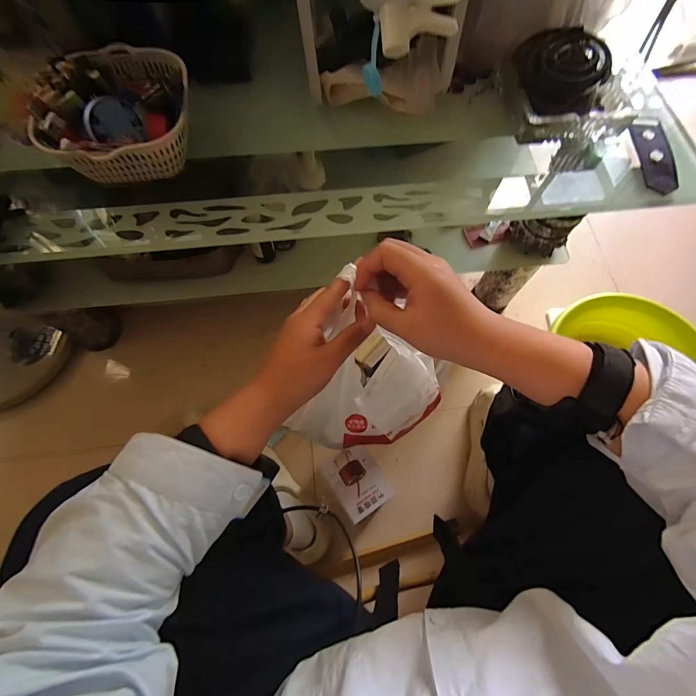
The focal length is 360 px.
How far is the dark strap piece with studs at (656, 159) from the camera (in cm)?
48.8
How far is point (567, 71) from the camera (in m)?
0.44
